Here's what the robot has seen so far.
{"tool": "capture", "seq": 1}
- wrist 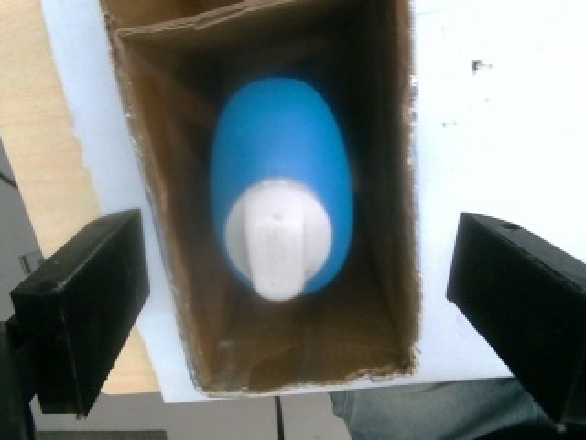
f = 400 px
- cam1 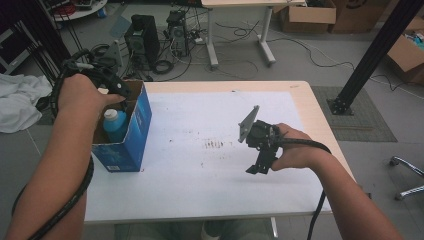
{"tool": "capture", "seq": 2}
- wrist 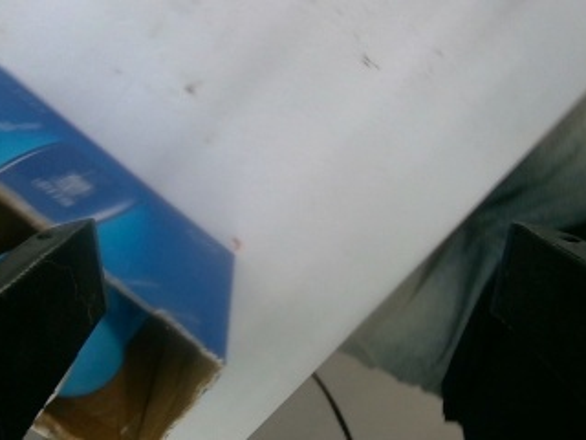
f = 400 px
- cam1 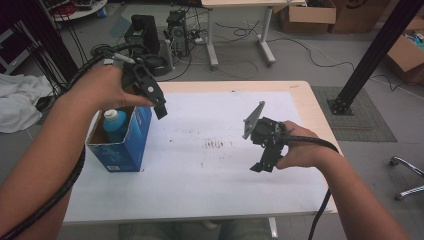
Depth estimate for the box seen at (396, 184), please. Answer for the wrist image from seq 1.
Judging by eye, the box seen at (396, 184) is 156 millimetres from the camera.

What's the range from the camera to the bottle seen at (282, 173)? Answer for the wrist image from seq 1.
The range from the camera to the bottle seen at (282, 173) is 128 millimetres.

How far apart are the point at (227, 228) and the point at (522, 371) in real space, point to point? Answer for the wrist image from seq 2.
The distance separating the point at (227, 228) and the point at (522, 371) is roughly 342 millimetres.

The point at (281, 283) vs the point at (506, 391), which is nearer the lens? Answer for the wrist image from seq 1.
In the comparison between the point at (281, 283) and the point at (506, 391), the closer to the camera is the point at (281, 283).

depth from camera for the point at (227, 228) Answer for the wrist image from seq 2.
The distance from the camera to the point at (227, 228) is 349 millimetres.

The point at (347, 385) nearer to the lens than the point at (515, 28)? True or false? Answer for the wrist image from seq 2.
false

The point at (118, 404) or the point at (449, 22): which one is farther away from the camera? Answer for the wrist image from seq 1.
Comparing the point at (118, 404) with the point at (449, 22), the object at greater depth is the point at (118, 404).

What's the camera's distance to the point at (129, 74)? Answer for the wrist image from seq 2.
The z-distance from the camera to the point at (129, 74) is 306 millimetres.

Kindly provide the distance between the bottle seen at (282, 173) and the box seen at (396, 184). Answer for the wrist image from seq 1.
In the real scene, the bottle seen at (282, 173) and the box seen at (396, 184) are separated by 51 millimetres, point to point.

